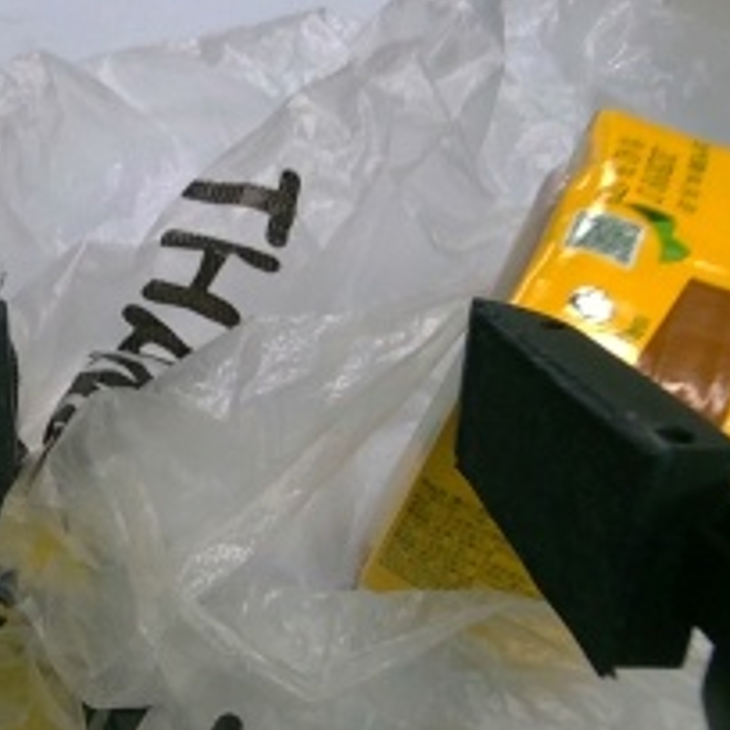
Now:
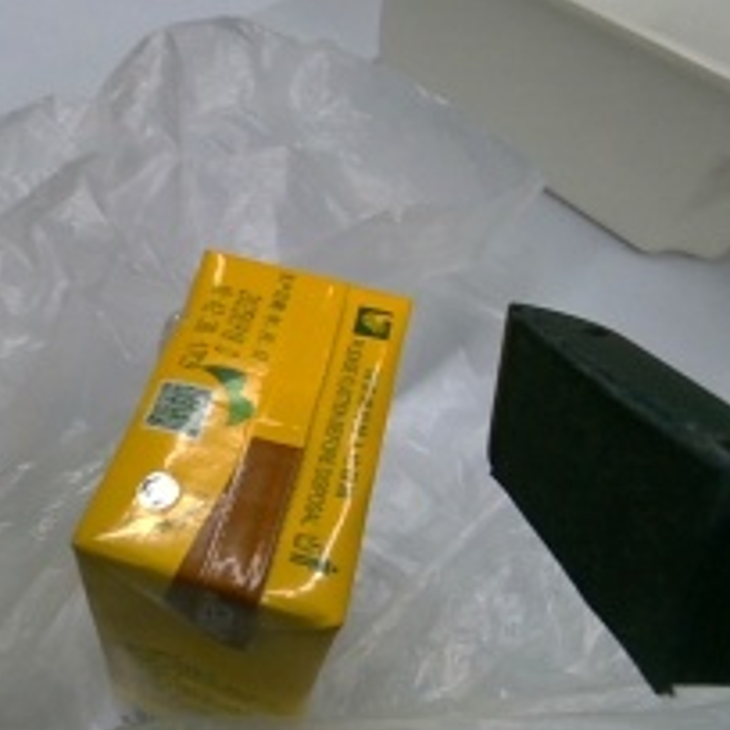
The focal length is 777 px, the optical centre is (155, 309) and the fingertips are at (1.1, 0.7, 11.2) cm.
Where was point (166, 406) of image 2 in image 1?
[588, 231]
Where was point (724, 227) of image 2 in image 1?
out of view
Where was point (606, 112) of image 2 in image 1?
out of view
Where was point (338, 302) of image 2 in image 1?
out of view
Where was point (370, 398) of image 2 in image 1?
out of view
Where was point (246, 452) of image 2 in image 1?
[685, 290]
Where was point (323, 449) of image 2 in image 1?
out of view
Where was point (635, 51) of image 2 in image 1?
out of view
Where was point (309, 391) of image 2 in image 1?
out of view
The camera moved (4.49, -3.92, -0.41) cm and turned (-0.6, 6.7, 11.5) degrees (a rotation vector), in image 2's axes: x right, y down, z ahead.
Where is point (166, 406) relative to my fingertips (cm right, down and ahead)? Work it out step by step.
In image 1: (588, 231)
Lens distortion: small
With the camera's turn undone = (588, 231) rotated by (0.6, -6.7, -11.5) degrees = (454, 156)
Parallax in x = 454 - 166 = 288 px
Pixels from centre = 454 - 155 = 299 px
Depth = (focal length × move right - pixels from centre × move ahead) / parallax = (777 × 4.49 - 299 × (-0.41)) / 288 = (3488.73 - (-122.59)) / 288 = 3611.32 / 288 = 12.5 cm
Right of the camera = (x - centre x) × depth / focal length = (166 - 155) × 12.5 / 777 = 0.2 cm
Down from the camera = (y - centre y) × depth / focal length = (406 - 309) × 12.5 / 777 = 1.6 cm
From the fingertips = (right, down, depth) - fingertips = (0.2, 1.6, 12.5) - (1.1, 0.7, 11.2) = (-0.9, 0.9, 1.3) cm
Between the fingers? maybe
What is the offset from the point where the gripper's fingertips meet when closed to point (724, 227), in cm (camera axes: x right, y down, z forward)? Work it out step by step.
In image 1: out of view, so can't triangulate
Depth ≈ 25.9 cm
Right of the camera ≈ 19.2 cm
Down from the camera ≈ -2.8 cm
From the fingertips = (right, down, depth) - fingertips = (19.2, -2.8, 25.9) - (1.1, 0.7, 11.2) = (18.1, -3.5, 14.7) cm
Between the fingers? no
